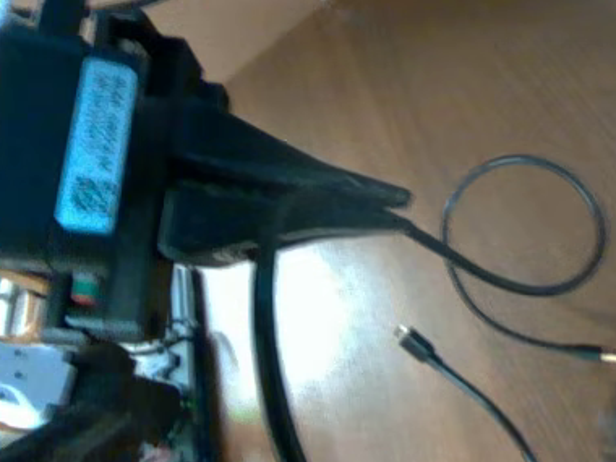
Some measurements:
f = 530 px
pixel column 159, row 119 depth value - 16.1 cm.
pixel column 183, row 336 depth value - 66.4 cm.
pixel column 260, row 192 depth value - 16.6 cm.
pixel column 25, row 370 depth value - 47.7 cm.
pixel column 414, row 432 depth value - 45.0 cm.
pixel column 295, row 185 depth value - 16.8 cm.
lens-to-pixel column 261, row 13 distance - 87.1 cm.
